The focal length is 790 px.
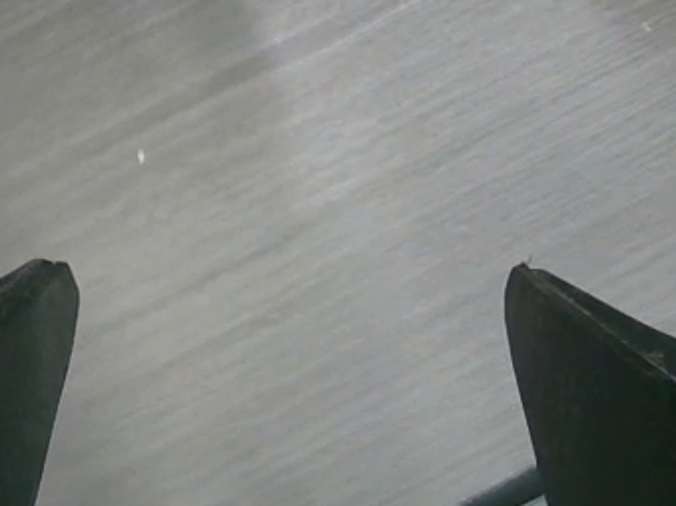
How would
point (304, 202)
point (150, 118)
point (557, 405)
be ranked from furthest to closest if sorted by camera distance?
point (304, 202) > point (150, 118) > point (557, 405)

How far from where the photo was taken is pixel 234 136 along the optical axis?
0.947ft

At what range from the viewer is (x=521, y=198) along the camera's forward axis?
0.326 metres

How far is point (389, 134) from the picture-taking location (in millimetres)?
302

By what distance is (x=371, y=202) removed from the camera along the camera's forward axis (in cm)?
31.2

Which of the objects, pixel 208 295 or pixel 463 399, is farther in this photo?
pixel 463 399

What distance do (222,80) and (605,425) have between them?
0.208 meters

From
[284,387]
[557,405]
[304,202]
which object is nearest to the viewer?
[557,405]

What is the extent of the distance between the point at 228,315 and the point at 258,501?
0.305 ft

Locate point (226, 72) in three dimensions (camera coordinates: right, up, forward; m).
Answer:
(-0.041, 0.066, 0.279)

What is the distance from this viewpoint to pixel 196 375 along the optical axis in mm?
324

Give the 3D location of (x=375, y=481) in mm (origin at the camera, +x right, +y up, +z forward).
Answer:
(17, -103, 365)

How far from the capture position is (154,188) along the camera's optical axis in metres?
0.290

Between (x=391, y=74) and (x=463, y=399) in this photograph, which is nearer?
(x=391, y=74)

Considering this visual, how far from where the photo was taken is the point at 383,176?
1.013 ft

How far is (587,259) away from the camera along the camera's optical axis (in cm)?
34.5

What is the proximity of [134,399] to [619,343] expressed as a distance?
9.96 inches

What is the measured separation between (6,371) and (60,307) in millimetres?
27

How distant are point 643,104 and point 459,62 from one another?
0.083 meters

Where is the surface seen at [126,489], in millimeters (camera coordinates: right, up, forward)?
(-90, -100, 337)

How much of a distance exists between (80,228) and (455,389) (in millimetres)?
176

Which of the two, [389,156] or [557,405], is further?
[389,156]

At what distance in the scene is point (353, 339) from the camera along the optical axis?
33.4cm
